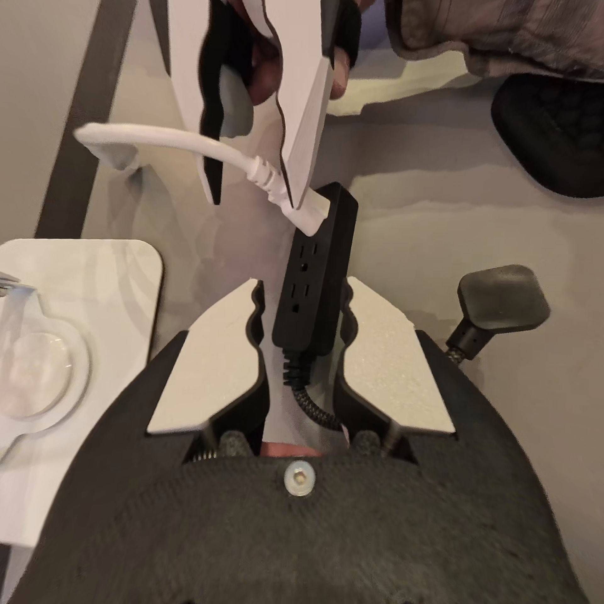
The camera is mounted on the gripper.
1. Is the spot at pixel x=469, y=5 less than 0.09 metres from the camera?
no
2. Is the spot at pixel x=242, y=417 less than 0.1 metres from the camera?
yes
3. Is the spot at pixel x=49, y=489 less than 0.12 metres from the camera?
no
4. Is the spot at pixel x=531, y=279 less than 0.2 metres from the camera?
yes
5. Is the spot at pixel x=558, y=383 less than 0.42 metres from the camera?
yes
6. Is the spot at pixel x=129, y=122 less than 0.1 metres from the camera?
no
